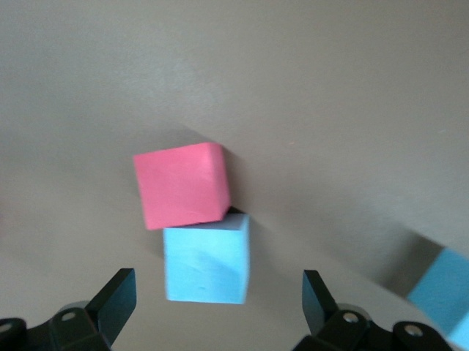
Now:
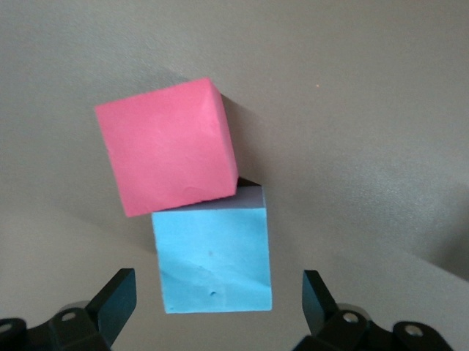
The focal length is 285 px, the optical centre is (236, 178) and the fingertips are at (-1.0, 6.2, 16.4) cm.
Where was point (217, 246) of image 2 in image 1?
[206, 254]
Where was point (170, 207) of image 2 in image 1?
[176, 225]
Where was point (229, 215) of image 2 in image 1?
[216, 234]
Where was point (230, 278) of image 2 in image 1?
[214, 278]
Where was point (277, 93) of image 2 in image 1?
[262, 147]
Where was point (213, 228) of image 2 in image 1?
[204, 242]
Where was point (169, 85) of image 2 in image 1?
[183, 143]
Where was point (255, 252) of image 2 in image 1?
[232, 261]
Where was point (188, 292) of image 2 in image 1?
[185, 286]
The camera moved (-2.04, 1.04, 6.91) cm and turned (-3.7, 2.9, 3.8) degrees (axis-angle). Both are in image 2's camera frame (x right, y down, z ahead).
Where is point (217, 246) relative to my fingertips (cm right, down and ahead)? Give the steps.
In image 1: (206, 254)
Lens distortion: small
Corrected for the turn = (206, 254) rotated by (3.7, -2.9, -3.8) degrees = (196, 237)
Disparity in x = 196 − 217 = -21 px
Pixels from centre = 196 − 236 = -40 px
Depth = (focal length × move right − pixels from centre × move ahead) ÷ disparity = (285 × (-2.04) − (-40) × 6.91) ÷ (-21) = (-581.4 − (-276.4)) ÷ (-21) = -305 ÷ (-21) = 14.5 cm
Right of the camera = (x − centre x) × depth ÷ focal length = (217 − 236) × 14.5 ÷ 285 = -1.0 cm
Down from the camera = (y − centre y) × depth ÷ focal length = (246 − 178) × 14.5 ÷ 285 = 3.5 cm
From the fingertips = (right, down, depth) − fingertips = (-1.0, 3.5, 14.5) − (-1.0, 6.2, 16.4) = (0.0, -2.7, -1.9) cm
Between the fingers? no
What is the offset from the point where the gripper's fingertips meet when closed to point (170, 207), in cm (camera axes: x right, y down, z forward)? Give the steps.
In image 1: (176, 225)
Lens distortion: small
Corrected for the turn = (176, 225) rotated by (3.7, -2.9, -3.8) degrees = (164, 211)
Disparity in x = 164 − 170 = -6 px, too small to triangulate
Depth by eye ≈ 14.8 cm
Right of the camera = (x − centre x) × depth ÷ focal length = (170 − 236) × 14.8 ÷ 285 = -3.4 cm
Down from the camera = (y − centre y) × depth ÷ focal length = (207 − 178) × 14.8 ÷ 285 = 1.5 cm
From the fingertips = (right, down, depth) − fingertips = (-3.4, 1.5, 14.8) − (-1.0, 6.2, 16.4) = (-2.4, -4.7, -1.6) cm
Between the fingers? no
